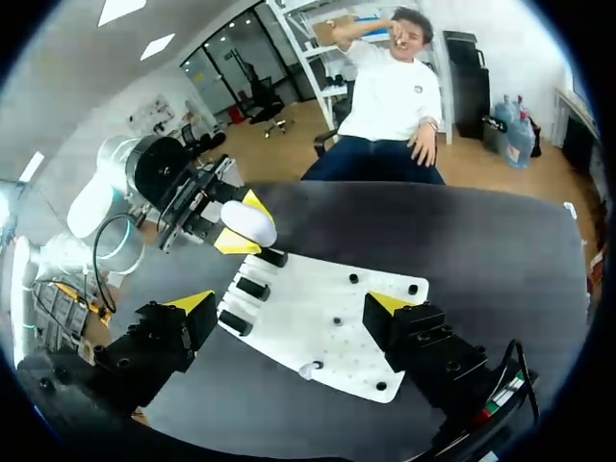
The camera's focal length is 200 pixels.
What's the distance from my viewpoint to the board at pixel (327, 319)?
around 238mm
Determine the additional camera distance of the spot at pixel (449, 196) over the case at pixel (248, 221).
around 102mm
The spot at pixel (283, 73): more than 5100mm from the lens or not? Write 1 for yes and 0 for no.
0
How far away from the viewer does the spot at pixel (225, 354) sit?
around 256mm
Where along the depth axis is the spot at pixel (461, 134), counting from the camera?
around 1351mm
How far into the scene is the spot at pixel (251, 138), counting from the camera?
around 3133mm
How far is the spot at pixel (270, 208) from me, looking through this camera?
around 439mm
